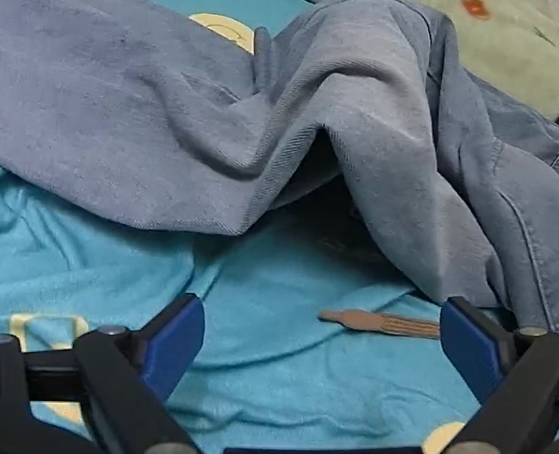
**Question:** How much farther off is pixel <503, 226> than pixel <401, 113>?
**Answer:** 74 mm.

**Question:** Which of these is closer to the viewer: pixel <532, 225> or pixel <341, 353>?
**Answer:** Pixel <341, 353>.

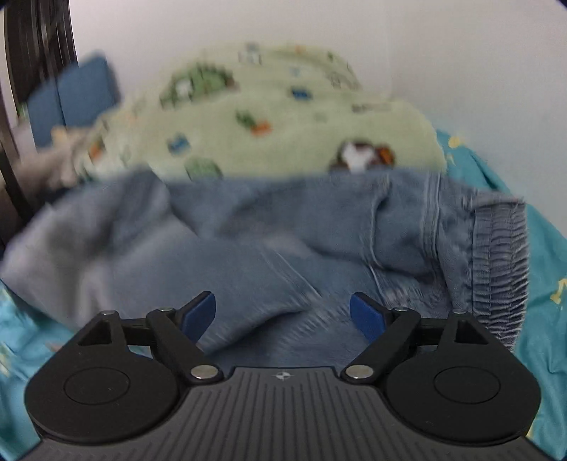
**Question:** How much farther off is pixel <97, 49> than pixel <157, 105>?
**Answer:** 268 mm.

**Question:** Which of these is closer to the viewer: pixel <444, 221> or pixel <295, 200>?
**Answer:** Pixel <444, 221>.

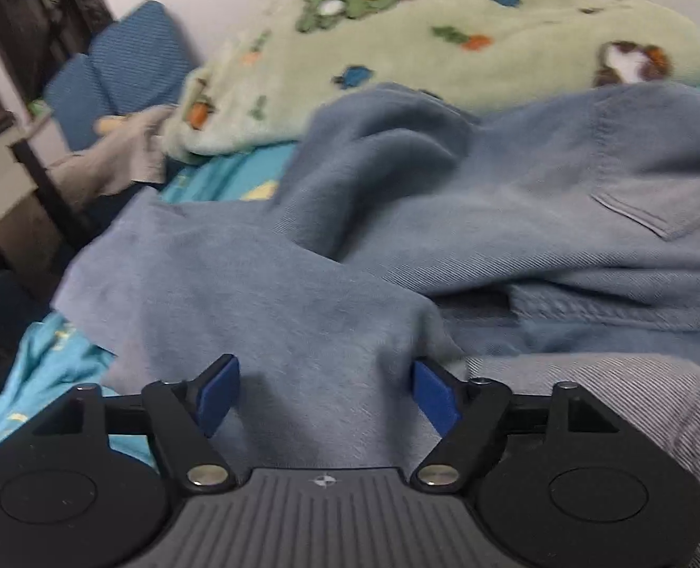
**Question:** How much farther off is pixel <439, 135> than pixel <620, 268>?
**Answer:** 170 mm.

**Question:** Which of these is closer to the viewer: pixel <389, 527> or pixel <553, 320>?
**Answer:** Pixel <389, 527>.

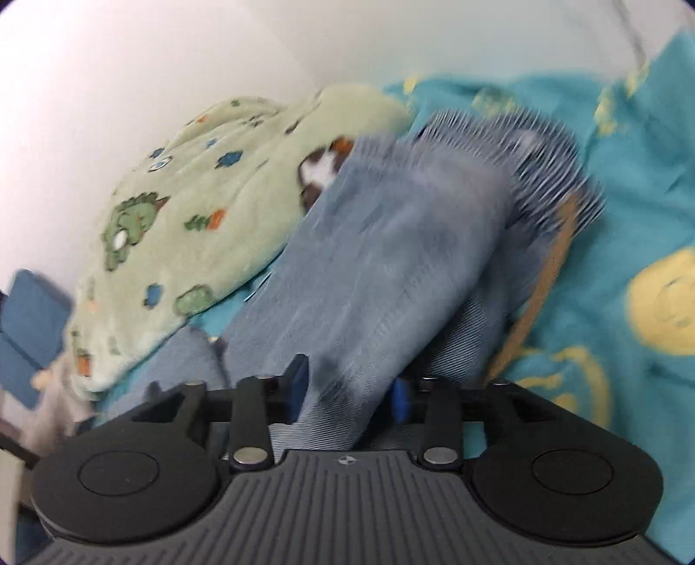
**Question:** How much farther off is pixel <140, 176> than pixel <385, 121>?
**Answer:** 226 mm.

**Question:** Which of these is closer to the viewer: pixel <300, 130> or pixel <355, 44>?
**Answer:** Pixel <300, 130>.

